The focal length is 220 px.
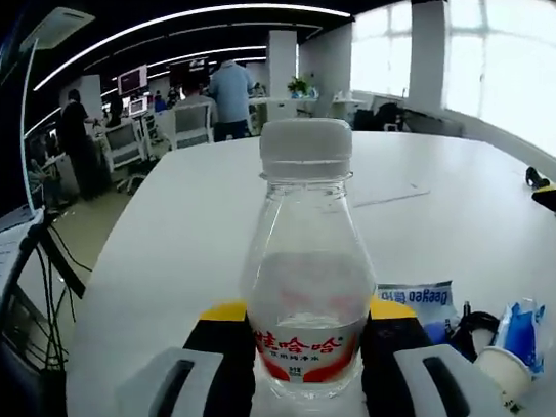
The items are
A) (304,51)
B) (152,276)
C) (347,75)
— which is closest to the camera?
(152,276)

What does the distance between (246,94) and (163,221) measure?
2.356m

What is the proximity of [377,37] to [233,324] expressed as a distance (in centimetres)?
433.6

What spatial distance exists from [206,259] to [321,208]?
10.62 inches

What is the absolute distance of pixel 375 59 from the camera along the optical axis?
113.93 inches

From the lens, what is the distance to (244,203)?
0.425 m

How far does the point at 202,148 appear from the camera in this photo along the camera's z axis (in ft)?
2.655

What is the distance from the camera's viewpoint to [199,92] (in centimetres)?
227.4

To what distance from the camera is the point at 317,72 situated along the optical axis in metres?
4.860

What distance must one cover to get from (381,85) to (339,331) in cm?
399.7

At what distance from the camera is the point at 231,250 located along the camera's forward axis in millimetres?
314

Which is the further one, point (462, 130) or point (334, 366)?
point (462, 130)

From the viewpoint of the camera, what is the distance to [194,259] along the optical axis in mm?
299

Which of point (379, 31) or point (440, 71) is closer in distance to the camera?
point (440, 71)

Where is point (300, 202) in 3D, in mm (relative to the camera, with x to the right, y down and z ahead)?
(7, -2, 67)

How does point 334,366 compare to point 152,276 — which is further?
point 152,276

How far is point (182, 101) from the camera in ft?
6.742

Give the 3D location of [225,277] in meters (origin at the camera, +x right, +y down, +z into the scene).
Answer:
(-0.070, 0.089, 0.270)

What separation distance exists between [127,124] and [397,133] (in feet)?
8.755

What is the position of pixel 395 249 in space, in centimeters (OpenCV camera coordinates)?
(17.7, 6.3, 28.9)

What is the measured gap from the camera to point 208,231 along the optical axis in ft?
1.171

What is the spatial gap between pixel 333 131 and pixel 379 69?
4060 mm

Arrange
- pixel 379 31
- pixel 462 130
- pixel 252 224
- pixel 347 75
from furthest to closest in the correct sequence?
pixel 347 75, pixel 379 31, pixel 462 130, pixel 252 224
